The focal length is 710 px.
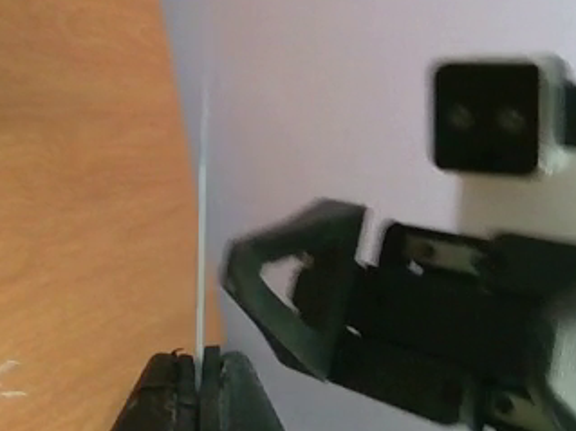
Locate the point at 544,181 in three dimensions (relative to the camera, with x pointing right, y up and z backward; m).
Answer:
(0.087, 0.013, -0.257)

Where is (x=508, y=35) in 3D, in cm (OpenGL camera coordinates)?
(21.6, 17.9, -71.5)

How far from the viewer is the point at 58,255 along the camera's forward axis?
50.3 centimetres

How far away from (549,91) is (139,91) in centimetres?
49.4

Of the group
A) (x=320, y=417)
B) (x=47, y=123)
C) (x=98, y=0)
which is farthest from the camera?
(x=320, y=417)

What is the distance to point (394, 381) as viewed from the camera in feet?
0.849

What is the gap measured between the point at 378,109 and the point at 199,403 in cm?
69.3

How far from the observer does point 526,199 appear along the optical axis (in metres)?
0.261

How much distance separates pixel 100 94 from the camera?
1.950 ft

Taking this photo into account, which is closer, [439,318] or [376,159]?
[439,318]

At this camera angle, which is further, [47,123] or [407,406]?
[47,123]

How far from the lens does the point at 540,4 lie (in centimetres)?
70.4

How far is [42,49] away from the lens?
51.8 cm

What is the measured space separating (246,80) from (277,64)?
0.039 metres

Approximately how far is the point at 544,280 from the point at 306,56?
0.564 m

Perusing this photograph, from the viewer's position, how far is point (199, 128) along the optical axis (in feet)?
2.625

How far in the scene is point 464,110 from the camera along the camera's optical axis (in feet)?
0.846

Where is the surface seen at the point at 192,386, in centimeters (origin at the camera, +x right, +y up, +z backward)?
(-1.1, -2.0, -8.5)

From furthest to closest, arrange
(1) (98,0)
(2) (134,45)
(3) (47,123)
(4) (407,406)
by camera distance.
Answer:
(2) (134,45) → (1) (98,0) → (3) (47,123) → (4) (407,406)

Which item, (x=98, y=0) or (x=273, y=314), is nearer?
(x=273, y=314)

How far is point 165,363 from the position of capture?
0.292ft

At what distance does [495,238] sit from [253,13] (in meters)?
0.582

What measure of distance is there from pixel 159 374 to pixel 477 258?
0.190m
